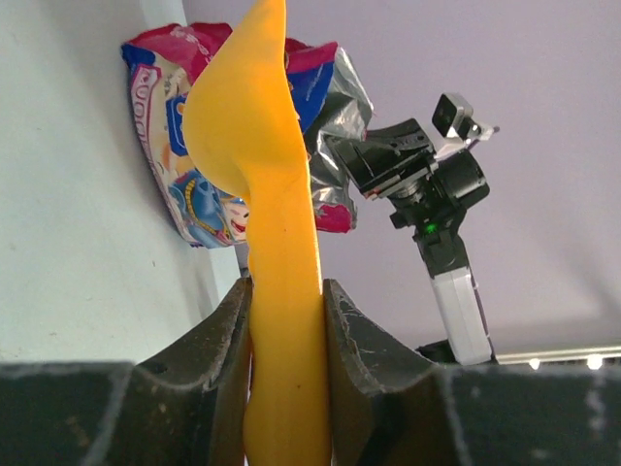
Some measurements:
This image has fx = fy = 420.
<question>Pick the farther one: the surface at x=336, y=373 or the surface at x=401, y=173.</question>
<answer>surface at x=401, y=173</answer>
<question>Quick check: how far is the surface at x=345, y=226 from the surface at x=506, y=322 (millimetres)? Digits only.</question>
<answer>717</answer>
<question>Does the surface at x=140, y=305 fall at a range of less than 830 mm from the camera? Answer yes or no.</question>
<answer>yes</answer>
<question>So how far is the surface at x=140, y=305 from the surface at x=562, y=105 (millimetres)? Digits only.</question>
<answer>861</answer>
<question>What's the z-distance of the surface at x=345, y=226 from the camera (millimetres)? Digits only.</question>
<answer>498</answer>
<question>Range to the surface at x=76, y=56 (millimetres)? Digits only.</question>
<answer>400</answer>
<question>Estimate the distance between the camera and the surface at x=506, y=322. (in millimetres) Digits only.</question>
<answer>1022</answer>
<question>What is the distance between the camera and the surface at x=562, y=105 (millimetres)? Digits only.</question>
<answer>843</answer>
